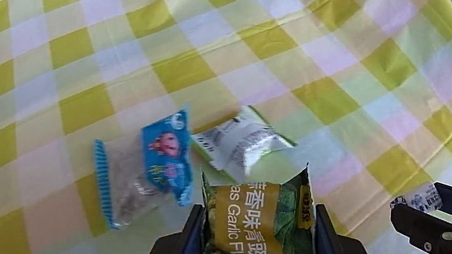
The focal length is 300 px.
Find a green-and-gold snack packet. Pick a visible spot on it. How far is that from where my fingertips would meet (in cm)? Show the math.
Where the fingertips would meet: at (259, 217), depth ≈ 13.1 cm
Green-and-gold snack packet: at (259, 234), depth ≈ 10.3 cm
Forward = object depth - fingertip depth = 10.3 - 13.1 = -2.8 cm
Right of the fingertips ≈ 0.0 cm
Down from the fingertips ≈ -0.1 cm
Total distance = √(forward² + right² + down²) = √((-2.8)² + 0.0² + (-0.1)²) = 2.8 cm
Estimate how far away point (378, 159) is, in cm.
26.3
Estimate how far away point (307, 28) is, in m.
0.368
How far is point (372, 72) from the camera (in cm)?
34.2
